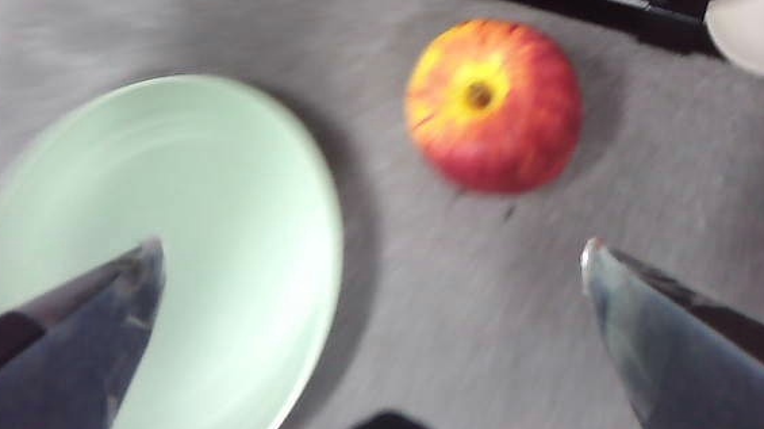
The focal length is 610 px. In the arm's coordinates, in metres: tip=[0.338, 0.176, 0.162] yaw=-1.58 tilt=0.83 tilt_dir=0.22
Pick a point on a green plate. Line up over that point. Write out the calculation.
Green plate: pixel (196, 161)
Spot straight below the gripper: (458, 339)
Offset right in the image ≈ -0.138 m
Offset up in the image ≈ 0.094 m
Image right, in the arm's axes = (cos(yaw), sin(yaw)) = (cos(-1.58), sin(-1.58)) = (-0.009, -1.000)
Image up, in the arm's axes = (-sin(yaw), cos(yaw)) = (1.000, -0.009)
Move = offset right * image right + offset up * image up = -0.138 * (-0.009, -1.000) + 0.094 * (1.000, -0.009) = (0.095, 0.137) m
Target = tip + move = (0.338, 0.176) + (0.095, 0.137) = (0.433, 0.313) m
Distance to move = sqrt(0.095^2 + 0.137^2) = 0.167 m
Lined up to begin with (within 0.02 m)? 0.167 >= 0.02, so no
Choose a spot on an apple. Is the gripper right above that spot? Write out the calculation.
Apple: pixel (494, 100)
Spot straight below the gripper: (458, 339)
Offset right in the image ≈ 0.024 m
Offset up in the image ≈ 0.078 m
Image right, in the arm's axes = (cos(yaw), sin(yaw)) = (cos(-1.58), sin(-1.58)) = (-0.009, -1.000)
Image up, in the arm's axes = (-sin(yaw), cos(yaw)) = (1.000, -0.009)
Move = offset right * image right + offset up * image up = 0.024 * (-0.009, -1.000) + 0.078 * (1.000, -0.009) = (0.078, -0.025) m
Target = tip + move = (0.338, 0.176) + (0.078, -0.025) = (0.416, 0.151) m
Distance to move = sqrt(0.078^2 + (-0.025)^2) = 0.082 m
Lined up (within 0.02 m)? 0.082 >= 0.02, so no
